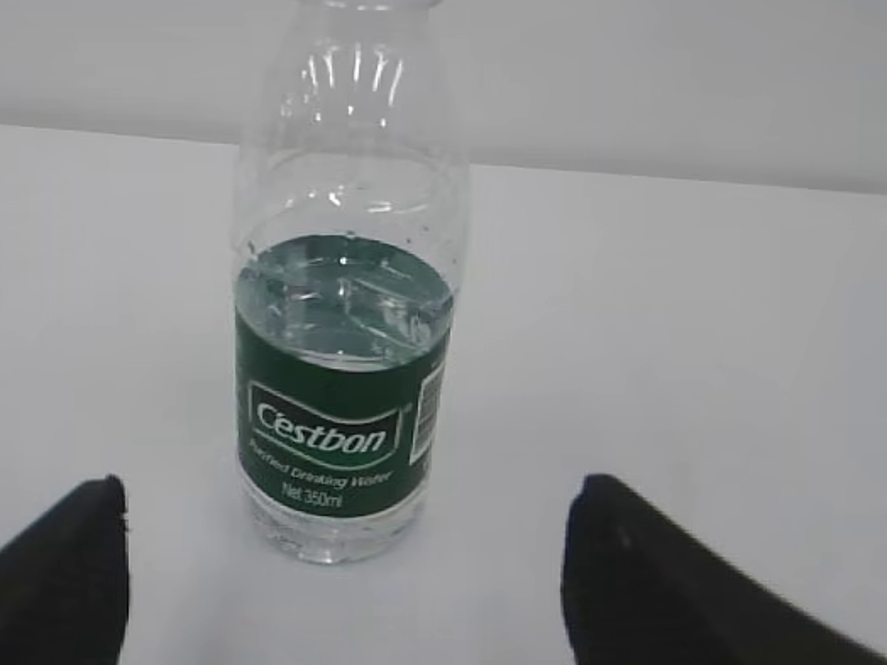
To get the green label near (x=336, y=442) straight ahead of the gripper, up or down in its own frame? For pointing at the green label near (x=336, y=442), the required vertical shift in the end effector's frame is down.
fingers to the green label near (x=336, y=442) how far The distance from the fingertips to the green label near (x=336, y=442) is 89 mm.
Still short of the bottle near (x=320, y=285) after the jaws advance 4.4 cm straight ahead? yes
